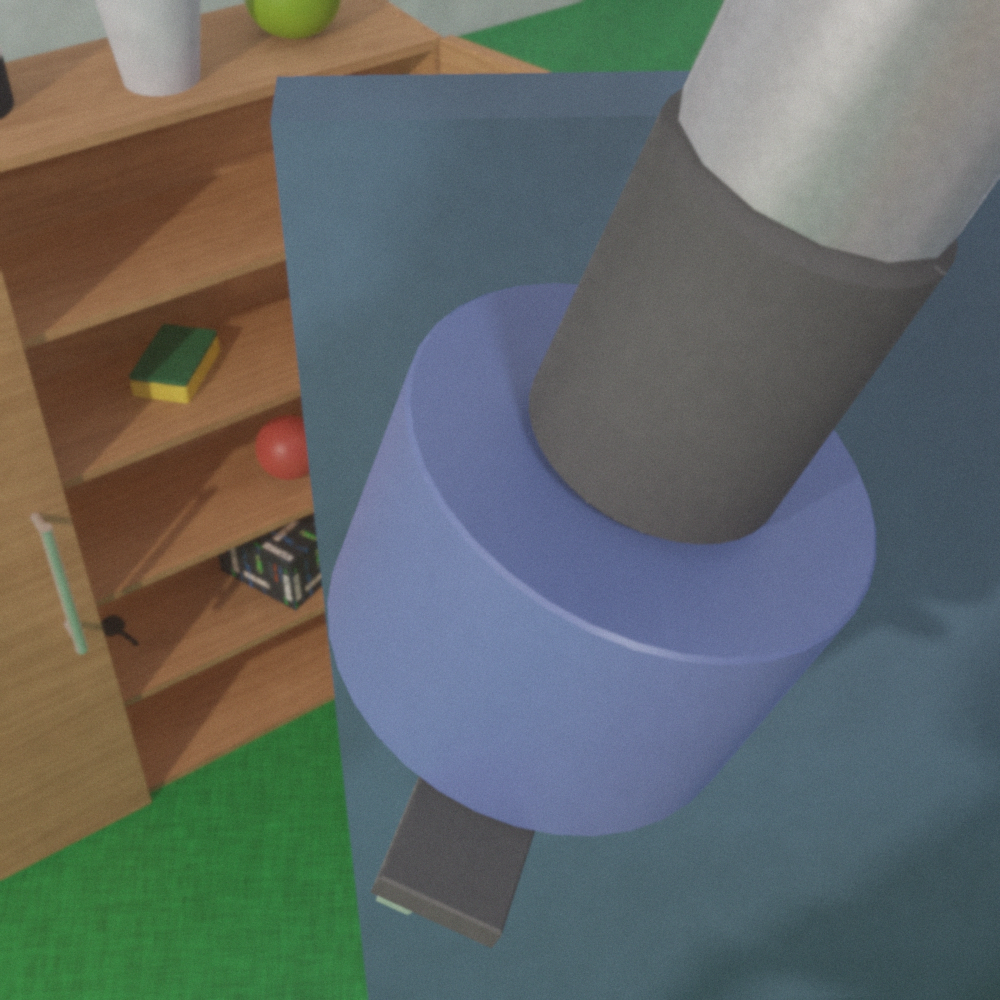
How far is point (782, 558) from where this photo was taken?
208 mm

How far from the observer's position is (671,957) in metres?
0.503

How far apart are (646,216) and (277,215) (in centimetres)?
109.2

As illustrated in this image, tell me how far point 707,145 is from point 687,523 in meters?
0.057

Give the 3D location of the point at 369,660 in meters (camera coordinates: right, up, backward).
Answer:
(-0.022, -0.027, -0.221)

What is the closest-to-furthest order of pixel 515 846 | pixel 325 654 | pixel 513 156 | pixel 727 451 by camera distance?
pixel 727 451
pixel 515 846
pixel 513 156
pixel 325 654

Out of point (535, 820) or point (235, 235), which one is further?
point (235, 235)

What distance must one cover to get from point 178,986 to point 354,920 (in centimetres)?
18.5

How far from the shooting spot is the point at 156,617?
1.474m

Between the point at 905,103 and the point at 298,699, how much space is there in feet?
4.903

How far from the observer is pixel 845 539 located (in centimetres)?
21.6

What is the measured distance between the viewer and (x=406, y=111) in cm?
26.8

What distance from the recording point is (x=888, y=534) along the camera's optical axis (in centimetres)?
35.4

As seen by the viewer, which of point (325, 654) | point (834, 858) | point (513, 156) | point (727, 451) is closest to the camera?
point (727, 451)

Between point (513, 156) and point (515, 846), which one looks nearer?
point (515, 846)

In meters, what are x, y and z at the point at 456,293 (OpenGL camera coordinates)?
(-0.010, 0.046, -0.294)

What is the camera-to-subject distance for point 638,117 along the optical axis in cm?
26.8

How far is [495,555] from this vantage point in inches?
7.45

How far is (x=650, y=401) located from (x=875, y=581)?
20.5cm

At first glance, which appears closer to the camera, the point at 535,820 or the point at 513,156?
the point at 535,820

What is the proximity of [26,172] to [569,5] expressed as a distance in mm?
2208

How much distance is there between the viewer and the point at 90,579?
130.4 cm

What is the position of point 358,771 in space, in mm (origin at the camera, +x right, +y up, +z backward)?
(-44, -84, -411)
